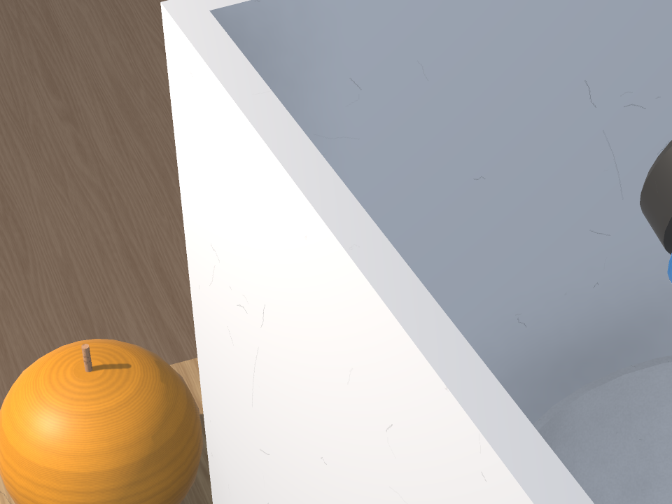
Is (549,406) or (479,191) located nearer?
(479,191)

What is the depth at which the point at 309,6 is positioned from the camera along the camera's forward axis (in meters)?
0.491

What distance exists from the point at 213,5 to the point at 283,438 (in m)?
0.116

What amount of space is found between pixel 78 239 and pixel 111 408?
4.896 feet

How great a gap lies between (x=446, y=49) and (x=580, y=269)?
4.27 inches

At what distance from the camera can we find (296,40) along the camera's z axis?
49.5 cm

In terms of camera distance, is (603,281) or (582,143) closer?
(582,143)

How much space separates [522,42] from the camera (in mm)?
529

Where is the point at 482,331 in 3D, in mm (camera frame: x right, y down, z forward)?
(47, 25, 591)

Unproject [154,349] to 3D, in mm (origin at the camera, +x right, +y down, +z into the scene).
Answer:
(-189, 102, 1916)

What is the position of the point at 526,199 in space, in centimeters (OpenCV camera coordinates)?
(5.8, -1.6, 56.5)

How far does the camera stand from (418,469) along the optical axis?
392mm

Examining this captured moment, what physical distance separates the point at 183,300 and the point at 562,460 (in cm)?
140.4

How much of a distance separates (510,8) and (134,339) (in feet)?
4.735

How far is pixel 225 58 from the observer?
46.0cm

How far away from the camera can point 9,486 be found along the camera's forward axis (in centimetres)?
60.8

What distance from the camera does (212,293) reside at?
20.43 inches

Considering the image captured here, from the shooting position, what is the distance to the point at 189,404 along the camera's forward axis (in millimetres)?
614

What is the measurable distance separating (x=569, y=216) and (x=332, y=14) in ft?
0.403

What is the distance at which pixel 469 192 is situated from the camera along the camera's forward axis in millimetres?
553

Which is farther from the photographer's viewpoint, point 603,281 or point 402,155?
point 603,281
